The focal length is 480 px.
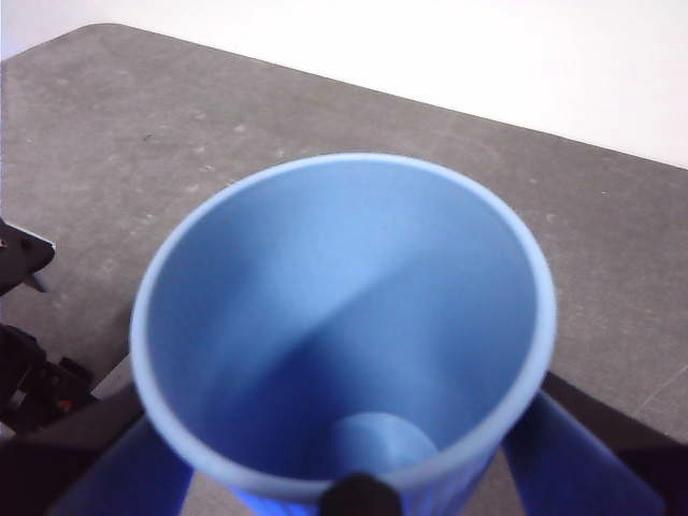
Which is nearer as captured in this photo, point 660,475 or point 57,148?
point 660,475

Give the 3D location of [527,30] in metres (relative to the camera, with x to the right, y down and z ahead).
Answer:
(0.221, -0.287, 0.618)

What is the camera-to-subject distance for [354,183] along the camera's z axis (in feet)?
0.384

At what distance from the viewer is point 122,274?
469 mm

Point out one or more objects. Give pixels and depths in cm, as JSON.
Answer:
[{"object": "cup", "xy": [344, 324], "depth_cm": 14.5}]

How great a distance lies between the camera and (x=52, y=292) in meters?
0.448

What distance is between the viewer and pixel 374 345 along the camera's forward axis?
0.491 ft

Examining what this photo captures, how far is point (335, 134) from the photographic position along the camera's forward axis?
67.0 centimetres

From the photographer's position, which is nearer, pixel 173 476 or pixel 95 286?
pixel 173 476

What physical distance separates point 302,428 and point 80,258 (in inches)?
16.27

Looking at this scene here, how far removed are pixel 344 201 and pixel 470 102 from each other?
647mm

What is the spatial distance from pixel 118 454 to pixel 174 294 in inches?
1.22

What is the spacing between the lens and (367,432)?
0.532 feet

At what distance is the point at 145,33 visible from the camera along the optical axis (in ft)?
2.807

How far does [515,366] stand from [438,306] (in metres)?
0.037

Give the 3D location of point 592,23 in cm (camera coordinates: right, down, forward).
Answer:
(28.9, -28.1, 58.5)

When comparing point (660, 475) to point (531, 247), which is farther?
point (531, 247)

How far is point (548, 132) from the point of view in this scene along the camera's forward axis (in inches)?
27.30
